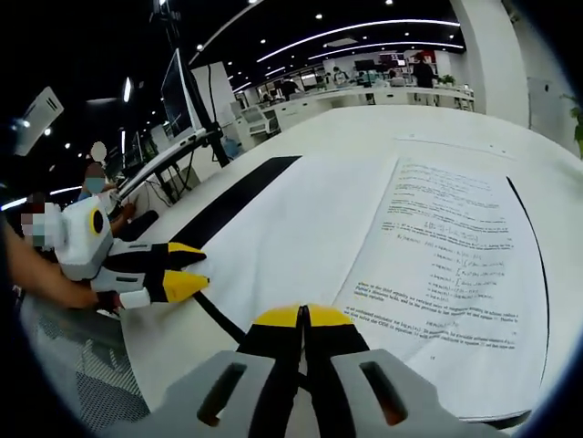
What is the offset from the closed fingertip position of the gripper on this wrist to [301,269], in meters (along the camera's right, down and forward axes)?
(-0.003, -0.025, 0.027)

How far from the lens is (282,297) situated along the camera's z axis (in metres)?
0.14

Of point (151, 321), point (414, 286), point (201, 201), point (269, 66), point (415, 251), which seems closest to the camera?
point (414, 286)

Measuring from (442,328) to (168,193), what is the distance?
1.81 metres

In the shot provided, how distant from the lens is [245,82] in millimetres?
4429

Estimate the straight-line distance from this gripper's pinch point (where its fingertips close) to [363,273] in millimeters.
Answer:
50

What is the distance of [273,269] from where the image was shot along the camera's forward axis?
0.16 meters

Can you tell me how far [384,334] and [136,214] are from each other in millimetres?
1827

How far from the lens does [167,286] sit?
0.14 metres

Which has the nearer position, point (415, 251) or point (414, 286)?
point (414, 286)

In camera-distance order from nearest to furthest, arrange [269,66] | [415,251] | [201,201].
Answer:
1. [415,251]
2. [201,201]
3. [269,66]

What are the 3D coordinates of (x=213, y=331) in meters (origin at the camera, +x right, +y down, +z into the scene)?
(-0.073, 0.092, 0.133)

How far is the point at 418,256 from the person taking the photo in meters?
0.12

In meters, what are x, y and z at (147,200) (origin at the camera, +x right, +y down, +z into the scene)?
(-1.298, -0.201, 1.253)

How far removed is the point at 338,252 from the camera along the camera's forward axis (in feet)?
0.51

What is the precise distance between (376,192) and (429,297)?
5.21 inches

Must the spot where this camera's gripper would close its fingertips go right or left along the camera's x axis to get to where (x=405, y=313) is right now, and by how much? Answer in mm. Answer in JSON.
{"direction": "right", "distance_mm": 61}

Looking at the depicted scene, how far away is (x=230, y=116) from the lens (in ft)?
12.21

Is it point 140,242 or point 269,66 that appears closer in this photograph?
point 140,242

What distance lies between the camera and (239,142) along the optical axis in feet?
12.15

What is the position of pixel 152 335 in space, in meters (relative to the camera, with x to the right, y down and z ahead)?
(-0.160, 0.121, 0.136)

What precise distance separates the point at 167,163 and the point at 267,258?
390 millimetres

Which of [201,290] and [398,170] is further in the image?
[398,170]

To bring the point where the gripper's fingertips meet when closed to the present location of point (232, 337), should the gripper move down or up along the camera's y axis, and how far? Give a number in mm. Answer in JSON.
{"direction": "down", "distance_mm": 27}

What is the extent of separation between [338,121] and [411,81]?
424.6cm

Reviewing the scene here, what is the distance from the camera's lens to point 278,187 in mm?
296

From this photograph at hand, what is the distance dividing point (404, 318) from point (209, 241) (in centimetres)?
23.3
